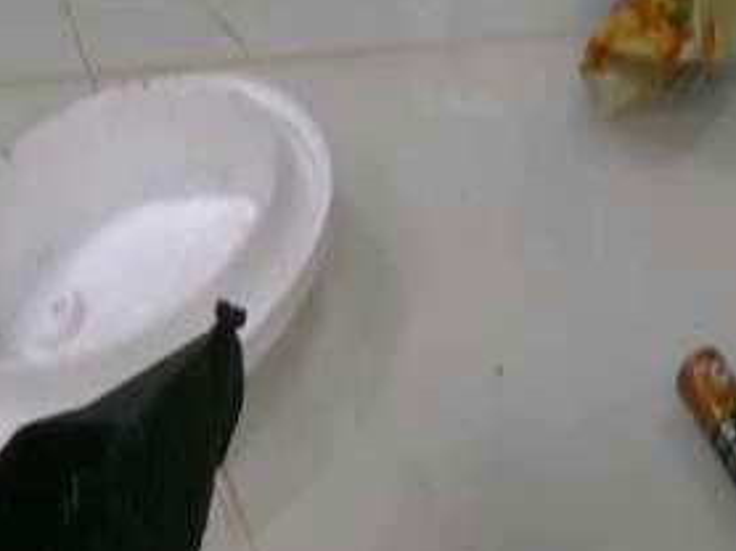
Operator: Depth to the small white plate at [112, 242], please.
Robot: 24.9 cm.
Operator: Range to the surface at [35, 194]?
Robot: 24.8 cm.
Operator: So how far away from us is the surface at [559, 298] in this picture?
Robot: 20.0 cm.
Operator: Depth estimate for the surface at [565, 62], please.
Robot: 26.2 cm.
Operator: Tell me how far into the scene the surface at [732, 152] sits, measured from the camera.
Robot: 22.0 cm.
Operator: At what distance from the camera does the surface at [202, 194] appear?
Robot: 25.3 cm.
